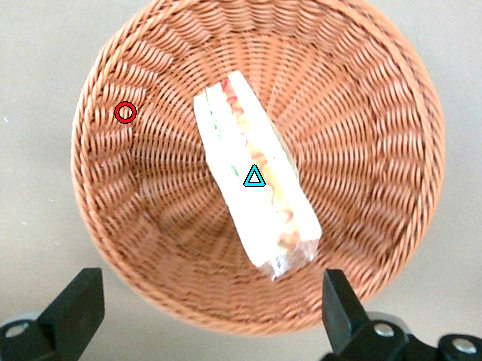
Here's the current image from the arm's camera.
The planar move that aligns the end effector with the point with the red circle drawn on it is 0.086 m to the left and 0.062 m up.
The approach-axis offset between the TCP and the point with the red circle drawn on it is 0.164 m.
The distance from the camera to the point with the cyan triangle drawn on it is 0.248 m.
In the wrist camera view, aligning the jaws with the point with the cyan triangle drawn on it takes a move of 0.020 m to the right and 0.024 m up.
